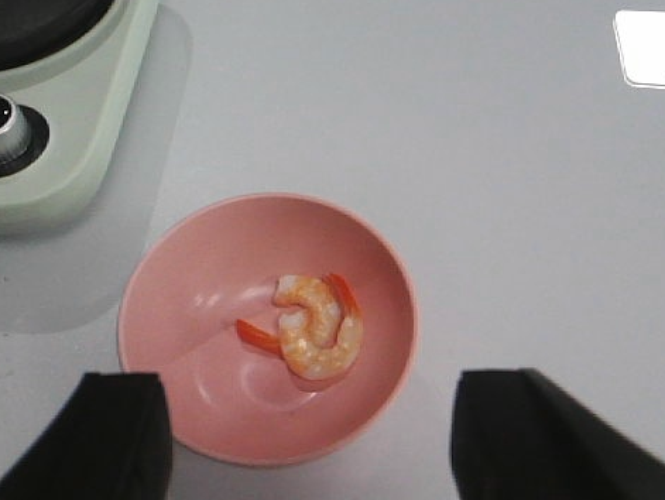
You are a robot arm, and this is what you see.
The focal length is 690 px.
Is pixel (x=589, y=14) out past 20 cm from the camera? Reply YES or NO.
YES.
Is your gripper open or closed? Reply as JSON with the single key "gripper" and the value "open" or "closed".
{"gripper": "open"}
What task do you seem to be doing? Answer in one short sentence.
I seem to be handling shrimp in a bowl, perhaps for a cooking task.
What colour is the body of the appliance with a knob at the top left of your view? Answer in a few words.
Pale green
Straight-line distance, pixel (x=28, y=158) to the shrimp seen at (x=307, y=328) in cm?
Approx. 16.8 cm.
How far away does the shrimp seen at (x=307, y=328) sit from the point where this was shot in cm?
Approx. 35.3 cm.
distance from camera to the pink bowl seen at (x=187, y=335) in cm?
Approx. 34.6 cm.
